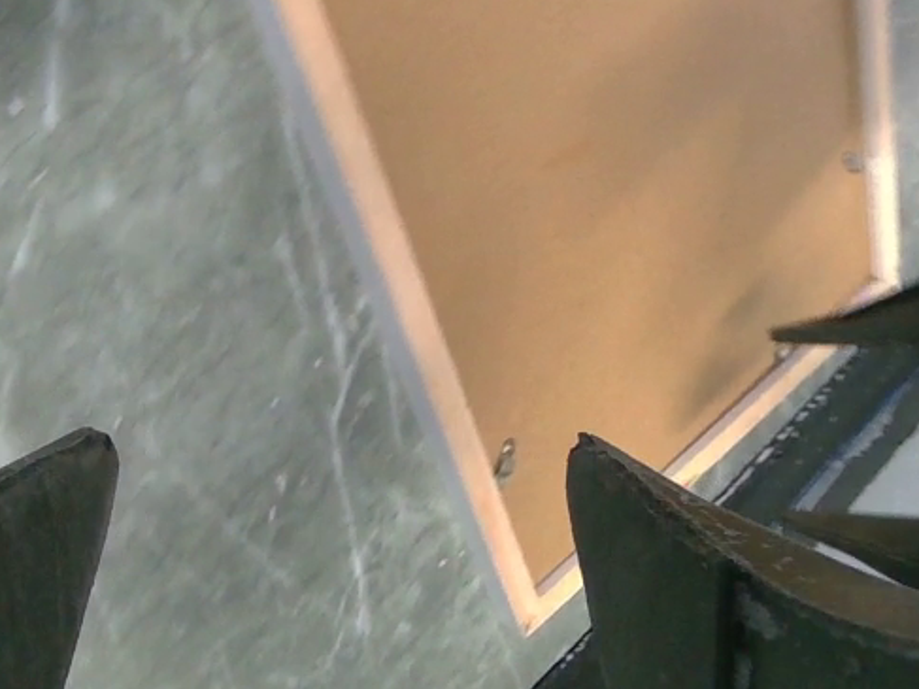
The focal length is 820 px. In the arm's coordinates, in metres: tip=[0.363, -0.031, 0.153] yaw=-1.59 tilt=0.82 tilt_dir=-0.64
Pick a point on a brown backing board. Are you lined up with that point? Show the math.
Brown backing board: at (597, 38)
Going straight down, the gripper lands at: (124, 310)
Error right in the picture ≈ 0.197 m
Error up in the picture ≈ 0.096 m
Picture right, in the arm's axes = (cos(yaw), sin(yaw)) = (cos(-1.59), sin(-1.59)) = (-0.019, -1.000)
Picture up, in the arm's axes = (-sin(yaw), cos(yaw)) = (1.000, -0.019)
Move = error right · picture right + error up · picture up = 0.197 · (-0.019, -1.000) + 0.096 · (1.000, -0.019) = (0.092, -0.199) m
Goal = tip + move = (0.363, -0.031) + (0.092, -0.199) = (0.455, -0.230) m
Length of the move = √(0.092² + (-0.199)²) = 0.219 m
Lined up (within 0.02 m)? 0.219 ≥ 0.02, so no
